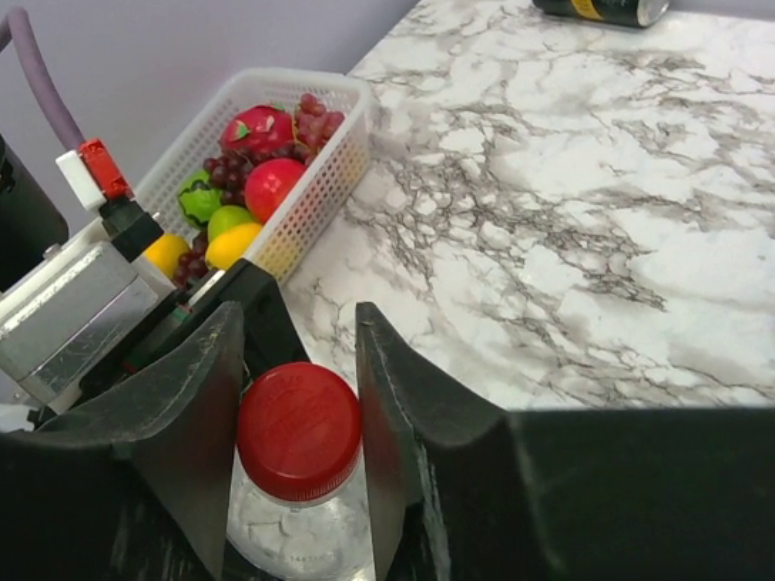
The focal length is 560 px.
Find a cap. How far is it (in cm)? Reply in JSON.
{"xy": [298, 420], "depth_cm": 12.9}
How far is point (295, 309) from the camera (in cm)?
62.4
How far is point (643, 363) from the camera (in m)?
0.427
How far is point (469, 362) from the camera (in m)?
0.494
